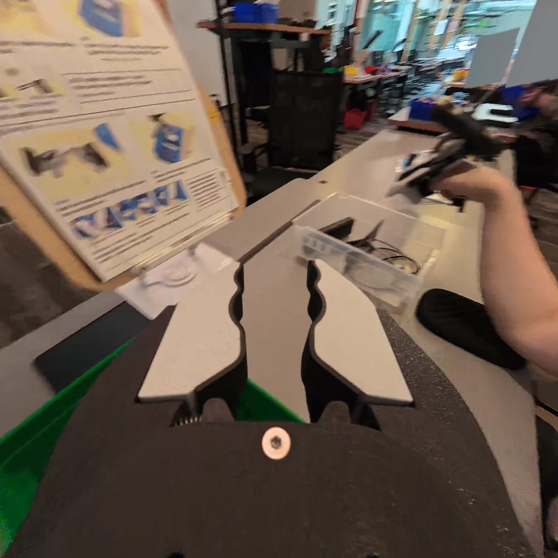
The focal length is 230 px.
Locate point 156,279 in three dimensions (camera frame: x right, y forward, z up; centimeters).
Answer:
(-27.1, 51.7, -0.2)

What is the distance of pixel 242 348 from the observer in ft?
0.245

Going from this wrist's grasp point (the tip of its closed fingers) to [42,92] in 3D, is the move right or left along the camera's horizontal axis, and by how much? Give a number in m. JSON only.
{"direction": "left", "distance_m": 0.260}

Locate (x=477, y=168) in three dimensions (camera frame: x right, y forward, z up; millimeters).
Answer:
(346, 409, 194)

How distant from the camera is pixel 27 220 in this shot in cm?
26.6

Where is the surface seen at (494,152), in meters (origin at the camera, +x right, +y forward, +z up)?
(0.358, 0.389, 0.210)

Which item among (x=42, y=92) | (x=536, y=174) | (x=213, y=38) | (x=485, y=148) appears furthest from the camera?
(x=213, y=38)

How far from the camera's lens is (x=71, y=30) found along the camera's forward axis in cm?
27.5

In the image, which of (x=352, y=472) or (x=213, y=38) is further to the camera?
(x=213, y=38)

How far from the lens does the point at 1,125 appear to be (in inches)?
9.46

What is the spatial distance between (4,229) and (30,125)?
250.4cm

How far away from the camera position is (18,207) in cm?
26.0

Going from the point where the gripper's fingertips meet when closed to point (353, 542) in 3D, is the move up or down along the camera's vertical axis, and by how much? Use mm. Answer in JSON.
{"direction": "down", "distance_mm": 51}

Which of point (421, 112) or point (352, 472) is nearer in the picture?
point (352, 472)

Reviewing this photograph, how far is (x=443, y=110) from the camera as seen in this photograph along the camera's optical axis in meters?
0.389

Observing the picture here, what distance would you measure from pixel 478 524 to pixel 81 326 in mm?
568

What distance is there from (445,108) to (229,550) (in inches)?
21.89

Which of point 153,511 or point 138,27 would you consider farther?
point 138,27

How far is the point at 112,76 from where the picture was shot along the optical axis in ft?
1.000

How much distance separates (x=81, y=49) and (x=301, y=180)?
755 mm

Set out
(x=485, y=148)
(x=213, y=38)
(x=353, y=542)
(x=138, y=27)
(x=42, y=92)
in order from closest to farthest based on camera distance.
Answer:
(x=353, y=542) < (x=42, y=92) < (x=138, y=27) < (x=485, y=148) < (x=213, y=38)

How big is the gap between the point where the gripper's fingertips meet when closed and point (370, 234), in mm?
501

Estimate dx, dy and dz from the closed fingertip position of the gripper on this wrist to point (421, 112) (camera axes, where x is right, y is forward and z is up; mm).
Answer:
(1002, 1496, 1155)

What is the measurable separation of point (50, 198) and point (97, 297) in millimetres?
271

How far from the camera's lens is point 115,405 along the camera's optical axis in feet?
0.194

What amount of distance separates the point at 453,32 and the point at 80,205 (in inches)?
293.33

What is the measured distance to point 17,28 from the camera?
245 mm
